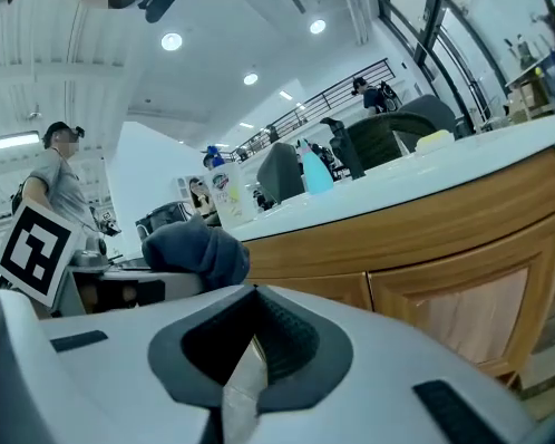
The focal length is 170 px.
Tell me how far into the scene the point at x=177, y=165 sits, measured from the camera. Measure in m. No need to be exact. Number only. 3.6
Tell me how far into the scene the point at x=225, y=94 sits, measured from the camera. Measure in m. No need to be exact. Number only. 4.6
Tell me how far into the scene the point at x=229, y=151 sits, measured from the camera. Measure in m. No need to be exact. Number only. 6.4
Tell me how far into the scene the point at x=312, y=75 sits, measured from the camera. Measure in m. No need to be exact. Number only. 4.6
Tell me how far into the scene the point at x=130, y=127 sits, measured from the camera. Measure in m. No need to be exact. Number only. 2.7
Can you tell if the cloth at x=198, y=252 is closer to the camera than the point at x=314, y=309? No.
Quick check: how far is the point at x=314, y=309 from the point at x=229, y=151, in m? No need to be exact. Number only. 7.3
